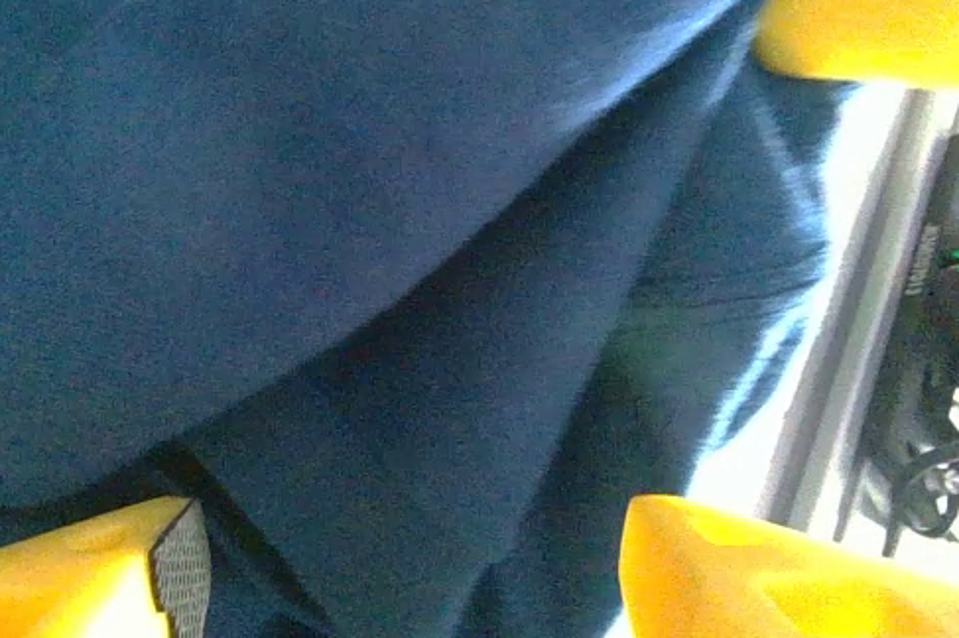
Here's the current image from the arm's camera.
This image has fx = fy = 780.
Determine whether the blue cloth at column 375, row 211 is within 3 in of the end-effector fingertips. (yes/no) Yes
